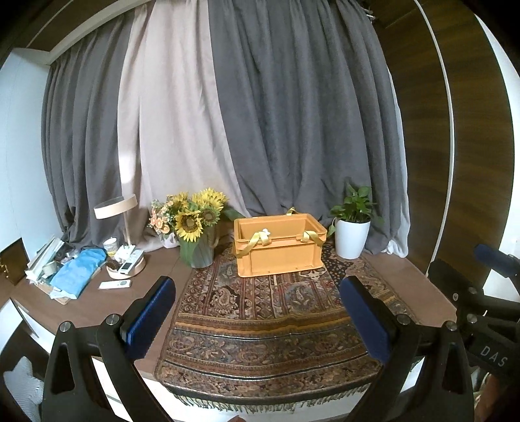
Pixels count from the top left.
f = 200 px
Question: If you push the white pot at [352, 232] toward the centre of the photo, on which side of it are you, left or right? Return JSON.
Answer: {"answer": "right"}

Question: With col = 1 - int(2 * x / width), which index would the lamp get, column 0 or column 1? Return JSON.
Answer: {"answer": "column 1"}

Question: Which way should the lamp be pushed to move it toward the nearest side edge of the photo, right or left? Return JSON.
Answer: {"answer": "left"}

